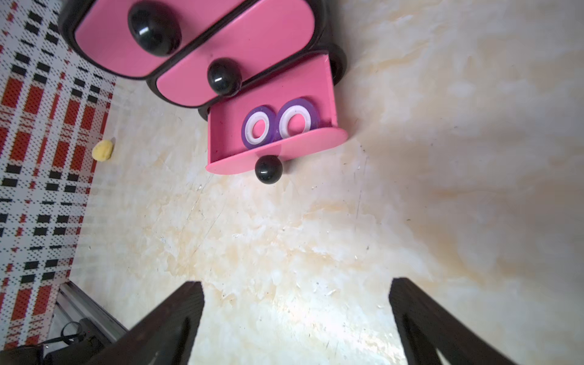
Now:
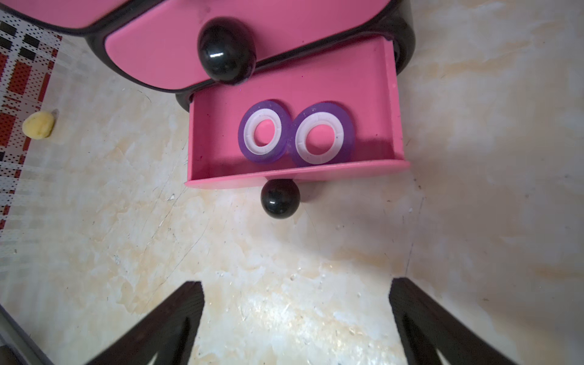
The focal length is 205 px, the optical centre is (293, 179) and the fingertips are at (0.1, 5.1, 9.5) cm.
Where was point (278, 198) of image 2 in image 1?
[265, 168]
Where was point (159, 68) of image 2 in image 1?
[188, 94]
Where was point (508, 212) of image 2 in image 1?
[420, 157]
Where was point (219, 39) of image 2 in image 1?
[219, 70]
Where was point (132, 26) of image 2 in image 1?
[171, 70]
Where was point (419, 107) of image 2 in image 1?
[362, 95]
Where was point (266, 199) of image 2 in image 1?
[258, 170]
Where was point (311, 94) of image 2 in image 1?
[287, 97]
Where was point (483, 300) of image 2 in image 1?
[407, 220]
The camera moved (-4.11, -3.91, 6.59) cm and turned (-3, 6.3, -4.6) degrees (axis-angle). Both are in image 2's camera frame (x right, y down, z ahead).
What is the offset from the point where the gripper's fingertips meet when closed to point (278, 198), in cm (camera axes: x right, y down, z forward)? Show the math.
Match in image 1: (265, 168)
Lens distortion: small
Without the rotation = (265, 168) rotated by (3, -6.3, 4.6) degrees = (243, 154)
Parallax in y = 154 − 198 = -44 px
Pixels from centre = 154 − 179 = -25 px
Depth = (focal length × move down − pixels from centre × move ahead) / parallax = (205 × (-3.91) − (-25) × 6.59) / (-44) = (-801.55 − (-164.75)) / (-44) = -636.8 / (-44) = 14.5 cm
Right of the camera = (x − centre x) × depth / focal length = (278 − 293) × 14.5 / 205 = -1.1 cm
Down from the camera = (y − centre y) × depth / focal length = (198 − 179) × 14.5 / 205 = 1.3 cm
From the fingertips = (right, down, depth) − fingertips = (-1.1, 1.3, 14.5) − (0.1, 5.1, 9.5) = (-1.2, -3.8, 5.0) cm
Between the fingers? no
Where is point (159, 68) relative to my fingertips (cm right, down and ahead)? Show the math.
Match in image 1: (188, 94)
Lens distortion: small
Without the rotation = (188, 94) rotated by (3, -6.3, 4.6) degrees = (163, 65)
Parallax in x = 163 − 159 = 4 px, too small to triangulate
Depth by eye ≈ 14.4 cm
Right of the camera ≈ -9.5 cm
Down from the camera ≈ -7.3 cm
From the fingertips = (right, down, depth) − fingertips = (-9.5, -7.3, 14.4) − (0.1, 5.1, 9.5) = (-9.6, -12.4, 4.9) cm
Between the fingers? no
